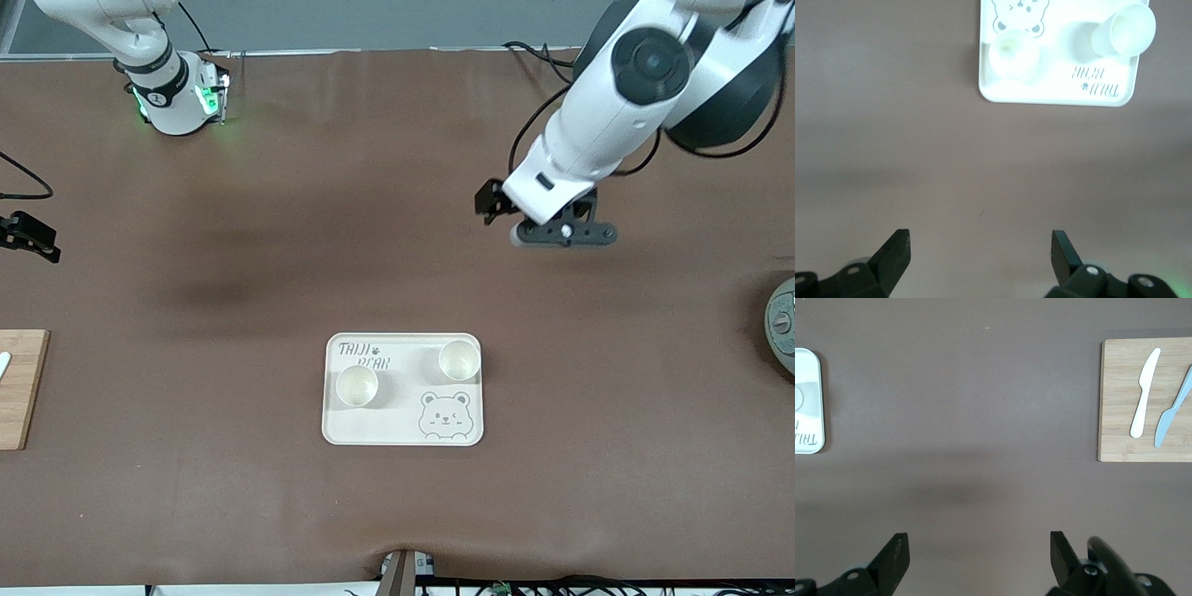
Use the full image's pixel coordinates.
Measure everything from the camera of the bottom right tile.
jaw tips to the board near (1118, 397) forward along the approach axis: 31.6cm
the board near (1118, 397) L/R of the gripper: right
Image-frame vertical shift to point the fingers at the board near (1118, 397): up
